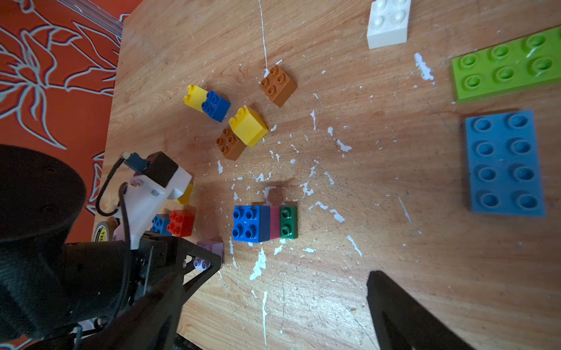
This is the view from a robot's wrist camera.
[request] Cutting a taut straight cable from the camera to each object, which object, the dark green brick at column 289, row 212 or the blue brick at column 501, row 140, gets the longer cable?
Options: the dark green brick | the blue brick
[reply] the dark green brick
[request] Would turning the camera left reduce the error in centring the white brick at column 388, row 22?
Options: yes | no
[reply] no
[request] Considering only the dark green brick at column 289, row 212 and the blue brick at column 501, row 140, is the blue brick at column 501, row 140 in the background or the foreground?
Options: the background | the foreground
[reply] the foreground
[request] When the white brick at column 388, row 22 is pulled away from the blue brick at column 501, row 140, which side of the white brick at column 388, row 22 goes first, left or right?
Options: left | right
[reply] left
[request] From the camera's view, which of left or right makes the statement 'the dark green brick at column 289, row 212 lies to the ___ of the blue brick at column 501, row 140' untrue?
Options: right | left
[reply] right
[request] To drag a selection box from the center of the white brick at column 388, row 22 to the center of the blue brick at column 501, row 140 in top-origin pixel coordinates, would the y displacement be positive or negative?
Options: negative | positive
[reply] positive
